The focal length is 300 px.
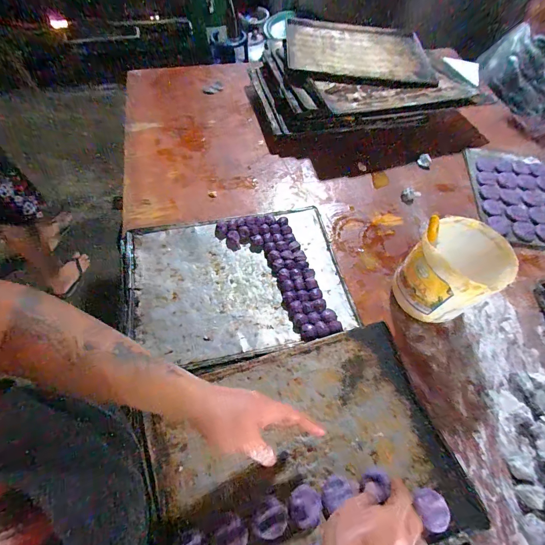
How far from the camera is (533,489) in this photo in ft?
1.544

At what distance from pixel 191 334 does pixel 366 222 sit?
488 mm

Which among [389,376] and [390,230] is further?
[390,230]

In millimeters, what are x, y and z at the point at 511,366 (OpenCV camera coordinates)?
(461, 181, 579)

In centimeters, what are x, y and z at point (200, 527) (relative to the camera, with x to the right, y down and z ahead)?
(-9.7, 34.8, 40.9)

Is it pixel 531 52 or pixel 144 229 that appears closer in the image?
pixel 144 229

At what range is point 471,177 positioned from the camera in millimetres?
819

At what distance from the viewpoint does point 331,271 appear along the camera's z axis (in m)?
0.656

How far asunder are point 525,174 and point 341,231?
55.8cm

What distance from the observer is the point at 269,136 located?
846mm

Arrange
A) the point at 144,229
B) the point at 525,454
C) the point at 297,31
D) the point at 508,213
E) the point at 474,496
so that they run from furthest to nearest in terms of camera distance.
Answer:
the point at 297,31 > the point at 508,213 > the point at 144,229 > the point at 525,454 > the point at 474,496

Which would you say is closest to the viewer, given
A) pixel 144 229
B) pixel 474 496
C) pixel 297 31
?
pixel 474 496

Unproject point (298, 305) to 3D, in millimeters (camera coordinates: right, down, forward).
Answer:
(52, 66, 609)

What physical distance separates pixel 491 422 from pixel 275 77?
99.5cm

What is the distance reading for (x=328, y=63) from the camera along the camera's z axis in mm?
864

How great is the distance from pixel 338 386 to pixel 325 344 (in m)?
0.074

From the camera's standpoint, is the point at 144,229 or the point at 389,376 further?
the point at 144,229

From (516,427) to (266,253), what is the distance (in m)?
0.562

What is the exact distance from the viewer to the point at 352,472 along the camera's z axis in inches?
17.58

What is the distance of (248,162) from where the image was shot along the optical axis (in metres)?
0.811

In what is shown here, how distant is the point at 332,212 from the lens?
75.2cm

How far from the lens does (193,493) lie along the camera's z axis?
42.9 centimetres

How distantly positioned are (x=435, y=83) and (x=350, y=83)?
23.6 cm
